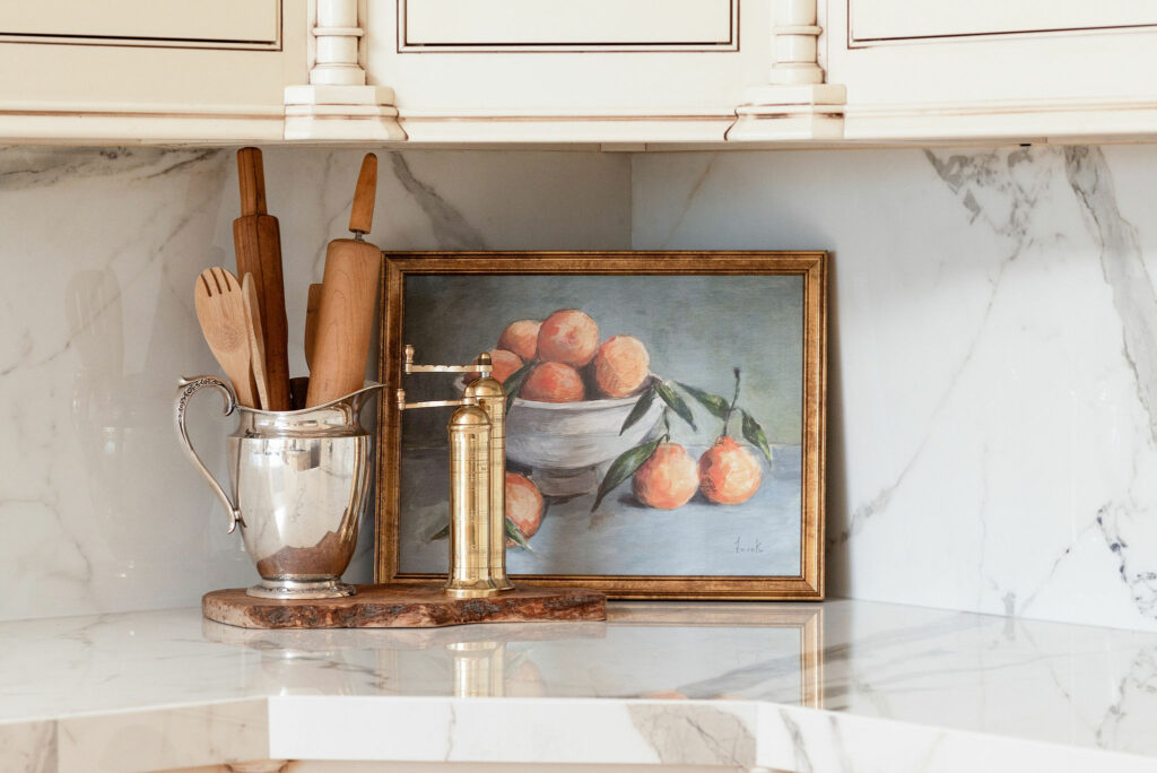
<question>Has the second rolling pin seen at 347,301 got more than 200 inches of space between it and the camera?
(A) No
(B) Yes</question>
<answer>A</answer>
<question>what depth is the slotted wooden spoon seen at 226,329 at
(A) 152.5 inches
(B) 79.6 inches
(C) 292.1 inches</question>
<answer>B</answer>
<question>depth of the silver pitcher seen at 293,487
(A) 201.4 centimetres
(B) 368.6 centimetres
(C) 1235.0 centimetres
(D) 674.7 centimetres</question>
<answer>A</answer>
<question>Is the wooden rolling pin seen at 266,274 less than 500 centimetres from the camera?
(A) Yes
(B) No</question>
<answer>A</answer>
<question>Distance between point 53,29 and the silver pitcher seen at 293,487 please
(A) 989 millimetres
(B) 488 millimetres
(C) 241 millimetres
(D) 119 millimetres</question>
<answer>B</answer>
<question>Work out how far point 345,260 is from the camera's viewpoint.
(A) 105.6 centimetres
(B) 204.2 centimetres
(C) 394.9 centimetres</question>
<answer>B</answer>
